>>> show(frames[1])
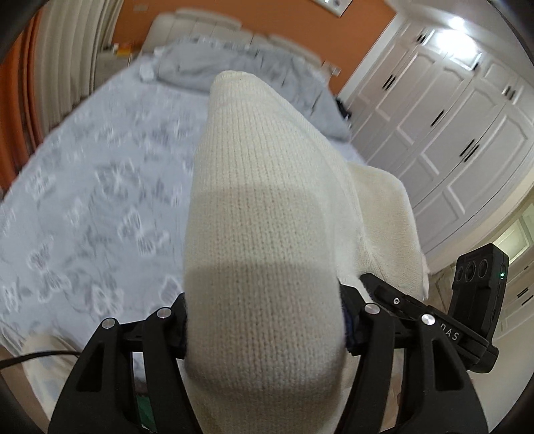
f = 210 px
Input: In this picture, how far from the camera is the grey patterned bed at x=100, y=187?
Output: It's roughly 0.381 m from the lens.
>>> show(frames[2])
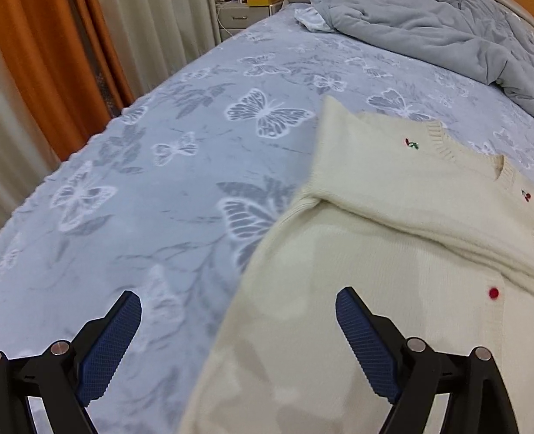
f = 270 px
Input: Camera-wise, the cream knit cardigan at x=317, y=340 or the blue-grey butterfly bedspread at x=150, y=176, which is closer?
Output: The cream knit cardigan, it seems.
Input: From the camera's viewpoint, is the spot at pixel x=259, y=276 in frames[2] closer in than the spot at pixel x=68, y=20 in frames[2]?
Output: yes
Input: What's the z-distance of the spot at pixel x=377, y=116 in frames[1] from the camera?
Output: About 1.864 m from the camera.
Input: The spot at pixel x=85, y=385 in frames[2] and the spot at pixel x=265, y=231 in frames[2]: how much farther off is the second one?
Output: Close to 0.200 m.
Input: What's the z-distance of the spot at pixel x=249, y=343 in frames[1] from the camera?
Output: That's 0.064 m.
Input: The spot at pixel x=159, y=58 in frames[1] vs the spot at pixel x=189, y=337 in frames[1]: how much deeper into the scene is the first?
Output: The spot at pixel x=159, y=58 in frames[1] is farther by 0.843 m.
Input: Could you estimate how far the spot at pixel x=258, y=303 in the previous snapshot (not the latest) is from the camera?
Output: It's 0.069 m away.
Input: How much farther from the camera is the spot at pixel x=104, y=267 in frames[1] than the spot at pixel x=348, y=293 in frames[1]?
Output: Something like 0.207 m.
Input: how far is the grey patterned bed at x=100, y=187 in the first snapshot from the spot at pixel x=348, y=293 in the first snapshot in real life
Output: About 0.546 m.
